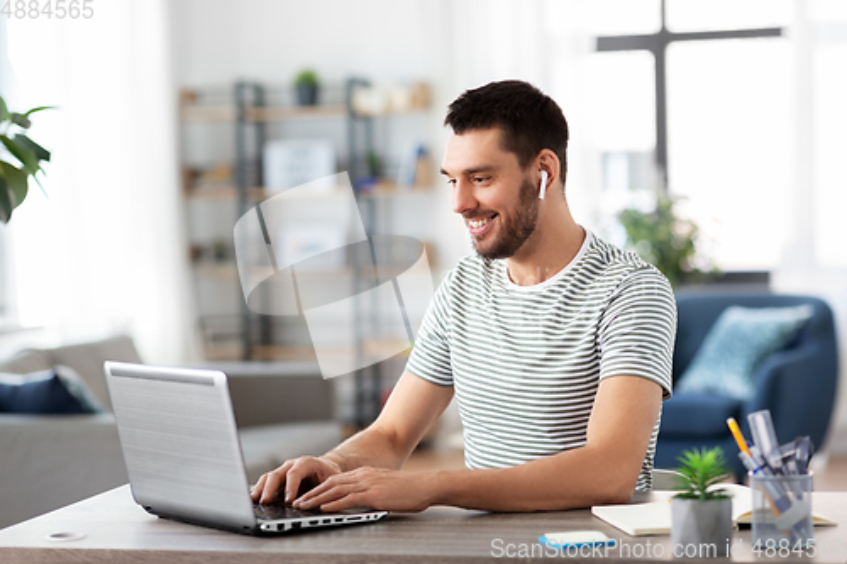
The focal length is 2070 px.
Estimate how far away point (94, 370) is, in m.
6.83
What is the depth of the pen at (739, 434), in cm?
219.2
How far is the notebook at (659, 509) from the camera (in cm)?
239.1
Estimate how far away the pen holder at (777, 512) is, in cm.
213.9
